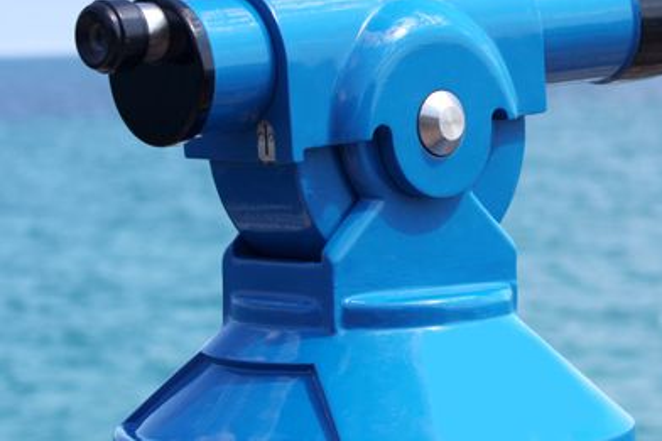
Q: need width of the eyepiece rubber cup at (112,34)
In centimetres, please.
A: 5.7cm or so.
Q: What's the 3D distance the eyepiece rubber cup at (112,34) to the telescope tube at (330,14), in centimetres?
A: Roughly 18.4cm in a straight line.
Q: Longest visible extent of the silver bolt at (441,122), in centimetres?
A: I'd say 5.2cm.
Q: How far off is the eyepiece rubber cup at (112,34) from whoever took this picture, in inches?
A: Maybe 88.7in.
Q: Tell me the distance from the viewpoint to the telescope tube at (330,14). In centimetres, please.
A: Estimated at 233.6cm.
